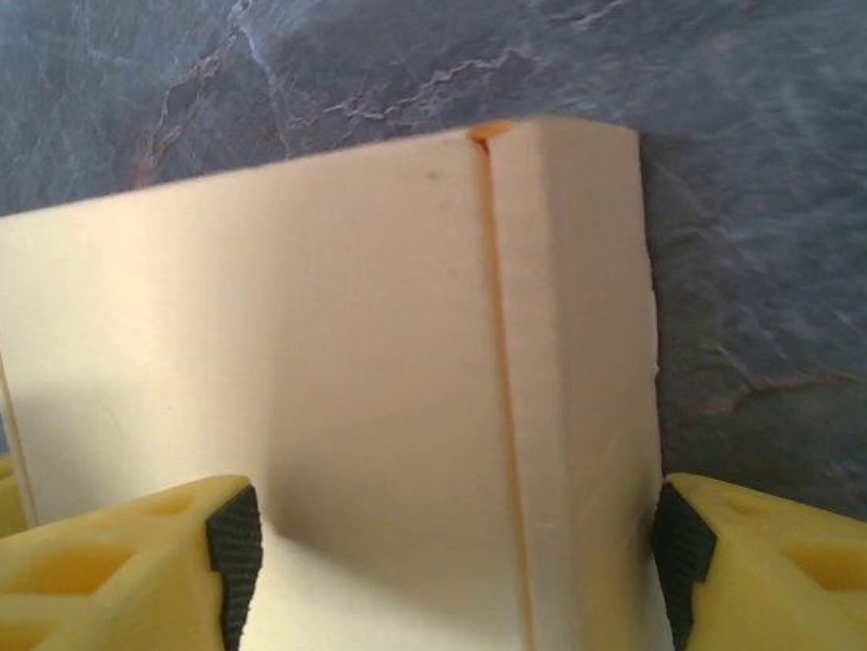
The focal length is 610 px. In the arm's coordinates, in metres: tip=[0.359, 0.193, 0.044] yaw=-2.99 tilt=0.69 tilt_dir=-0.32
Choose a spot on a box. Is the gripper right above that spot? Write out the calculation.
Box: pixel (306, 372)
Going straight down, the gripper lands at: (455, 503)
Gap right in the picture ≈ -0.017 m
Gap up in the picture ≈ 0.021 m
Picture right, in the arm's axes = (cos(yaw), sin(yaw)) = (cos(-2.99), sin(-2.99)) = (-0.989, -0.151)
Picture up, in the arm's axes = (-sin(yaw), cos(yaw)) = (0.151, -0.989)
Move = gap right × picture right + gap up × picture up = -0.017 × (-0.989, -0.151) + 0.021 × (0.151, -0.989) = (0.020, -0.018) m
Goal = tip + move = (0.359, 0.193) + (0.020, -0.018) = (0.379, 0.175) m
Length of the move = √(0.020² + (-0.018)²) = 0.027 m
Lined up (within 0.02 m)? 0.027 ≥ 0.02, so no
